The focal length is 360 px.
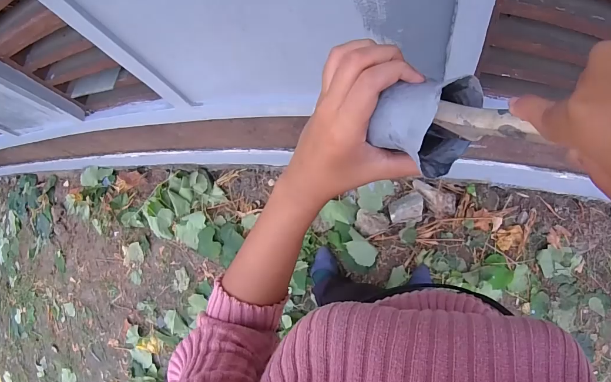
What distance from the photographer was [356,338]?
0.215 m

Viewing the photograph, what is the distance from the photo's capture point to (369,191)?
1.260m

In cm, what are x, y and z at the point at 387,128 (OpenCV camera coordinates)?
(5.1, -4.0, 22.2)

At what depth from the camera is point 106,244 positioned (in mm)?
1552

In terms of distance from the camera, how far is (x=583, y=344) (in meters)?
1.007

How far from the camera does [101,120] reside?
96.2 centimetres

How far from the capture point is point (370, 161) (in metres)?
0.253

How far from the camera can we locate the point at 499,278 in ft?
3.691

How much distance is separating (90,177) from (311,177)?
1632 millimetres

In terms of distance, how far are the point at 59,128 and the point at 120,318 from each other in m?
0.892

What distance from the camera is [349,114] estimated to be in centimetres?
21.9

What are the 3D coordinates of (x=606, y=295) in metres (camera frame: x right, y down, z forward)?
(1.195, 0.365, 1.022)

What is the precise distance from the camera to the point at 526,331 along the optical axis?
196mm

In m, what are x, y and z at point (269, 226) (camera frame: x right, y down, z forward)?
(-0.030, 0.029, 0.298)
